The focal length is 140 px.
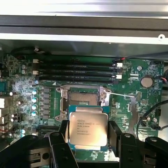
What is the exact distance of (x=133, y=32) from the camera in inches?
4.12

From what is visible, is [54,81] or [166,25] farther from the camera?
[54,81]

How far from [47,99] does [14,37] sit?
0.537ft

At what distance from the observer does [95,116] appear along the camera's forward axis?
0.467 feet

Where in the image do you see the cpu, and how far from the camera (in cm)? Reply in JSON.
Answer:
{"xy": [88, 128], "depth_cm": 14.2}

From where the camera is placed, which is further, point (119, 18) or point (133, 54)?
point (133, 54)

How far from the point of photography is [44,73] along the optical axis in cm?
25.7

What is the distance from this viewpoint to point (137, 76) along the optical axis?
0.849ft

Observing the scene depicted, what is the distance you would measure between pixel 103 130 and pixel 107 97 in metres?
0.12

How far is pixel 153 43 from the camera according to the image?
107 millimetres

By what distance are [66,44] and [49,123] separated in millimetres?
162

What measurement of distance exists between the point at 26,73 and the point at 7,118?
0.10 meters

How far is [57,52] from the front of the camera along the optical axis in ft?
0.81

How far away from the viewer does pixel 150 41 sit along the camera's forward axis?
10.6cm

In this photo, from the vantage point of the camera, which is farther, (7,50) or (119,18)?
(7,50)

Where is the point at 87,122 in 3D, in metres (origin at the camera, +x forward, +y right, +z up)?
(0.142, 0.004, -0.040)

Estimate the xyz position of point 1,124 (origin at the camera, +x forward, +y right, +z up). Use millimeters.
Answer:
(251, -156, -77)

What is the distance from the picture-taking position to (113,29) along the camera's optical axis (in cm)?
10.5
